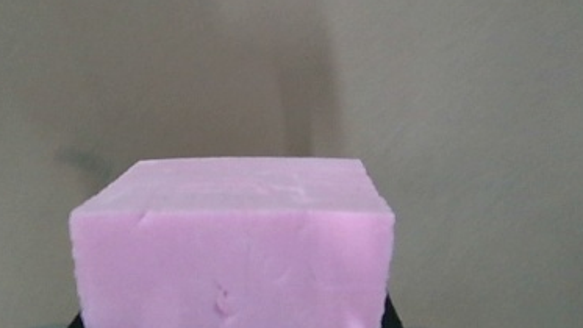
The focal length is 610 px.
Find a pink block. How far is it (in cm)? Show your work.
Pixel: (232, 275)
Endpoints: (82, 306), (382, 306)
Size in the image = 382 - 82 = 300 px
Real size ≈ 5.9 cm
Distance = focal length × real size / size in the image = 610 × 5.9 / 300 = 12.0 cm
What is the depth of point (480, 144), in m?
0.210
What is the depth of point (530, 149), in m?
0.210
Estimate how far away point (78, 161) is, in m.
0.210
